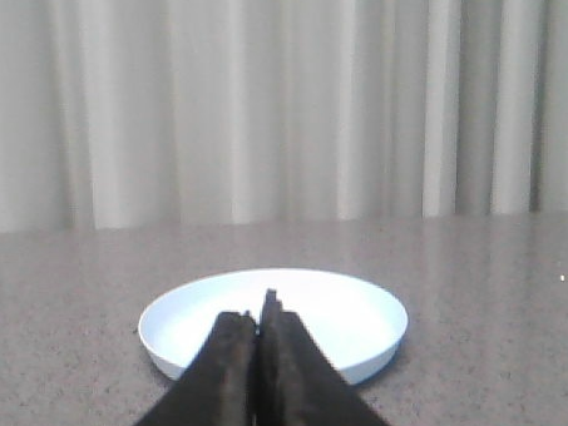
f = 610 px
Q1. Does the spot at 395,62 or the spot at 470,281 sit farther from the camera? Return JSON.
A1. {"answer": "spot at 395,62"}

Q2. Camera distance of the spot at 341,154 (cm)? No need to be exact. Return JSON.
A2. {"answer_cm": 75}

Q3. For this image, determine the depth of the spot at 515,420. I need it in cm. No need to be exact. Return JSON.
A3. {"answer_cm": 33}

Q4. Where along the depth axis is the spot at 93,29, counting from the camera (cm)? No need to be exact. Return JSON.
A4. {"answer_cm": 71}

